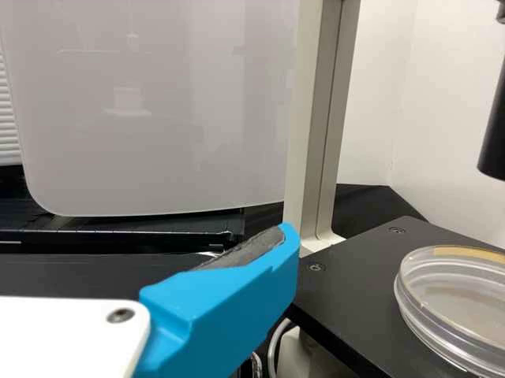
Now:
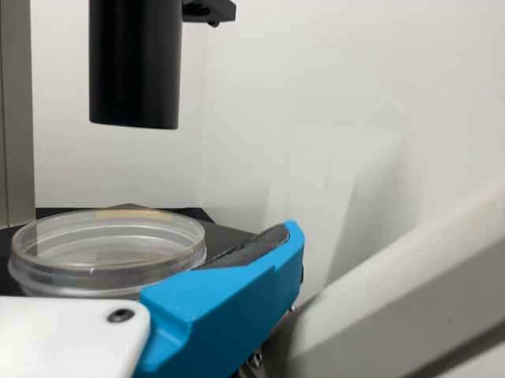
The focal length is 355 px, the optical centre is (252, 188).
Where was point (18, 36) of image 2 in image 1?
[341, 92]
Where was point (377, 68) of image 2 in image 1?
out of view
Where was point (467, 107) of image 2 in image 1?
out of view
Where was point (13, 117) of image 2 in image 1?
[326, 163]
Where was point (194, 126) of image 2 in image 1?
[389, 137]
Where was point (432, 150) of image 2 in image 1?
out of view
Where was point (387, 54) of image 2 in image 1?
out of view
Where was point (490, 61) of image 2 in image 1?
out of view
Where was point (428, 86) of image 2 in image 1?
out of view
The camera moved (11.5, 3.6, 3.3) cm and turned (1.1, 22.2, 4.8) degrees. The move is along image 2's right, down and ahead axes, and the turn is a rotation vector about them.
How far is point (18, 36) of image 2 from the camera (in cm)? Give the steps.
Same point in image 1: (341, 92)
Lens distortion: small
With the camera's turn undone = (341, 92) rotated by (-1.1, -22.2, -4.8) degrees = (193, 100)
Disparity in x = 193 − 18 = 175 px
Pixels from centre = 193 − 252 = -59 px
Depth = (focal length × move right − pixels from centre × move ahead) ÷ disparity = (355 × 11.5 − (-59) × 3.3) ÷ 175 = (4082.5 − (-194.7)) ÷ 175 = 4277.2 ÷ 175 = 24.4 cm
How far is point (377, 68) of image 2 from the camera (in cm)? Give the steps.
Same point in image 1: out of view, so can't triangulate
Depth ≈ 42.8 cm
